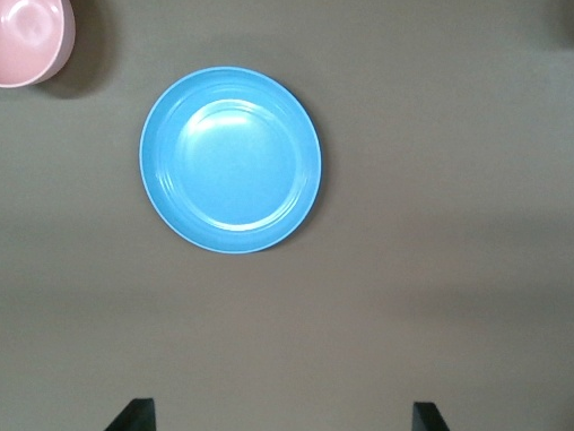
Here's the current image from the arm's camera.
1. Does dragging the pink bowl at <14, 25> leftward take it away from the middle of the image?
yes
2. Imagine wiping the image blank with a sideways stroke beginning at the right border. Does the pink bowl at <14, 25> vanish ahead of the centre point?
no
